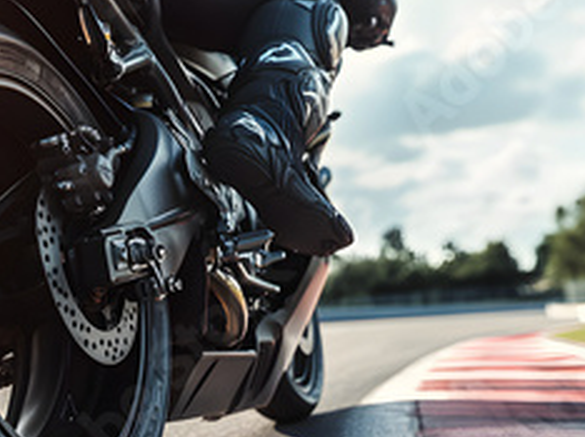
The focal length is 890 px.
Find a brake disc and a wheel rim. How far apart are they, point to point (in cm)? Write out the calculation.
Brake disc: pixel (68, 305), depth ~ 109.2 cm
Wheel rim: pixel (16, 283), depth ~ 106.7 cm
Offset across the image ~ 6.5 cm
Depth offset = 109.2 - 106.7 = 2.5 cm
Distance = sqrt(offset across the image**2 + depth offset**2) = sqrt(6.5**2 + 2.5**2) = 7.0 cm
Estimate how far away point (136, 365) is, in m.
1.215
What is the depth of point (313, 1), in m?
1.529
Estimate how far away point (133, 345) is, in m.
1.238
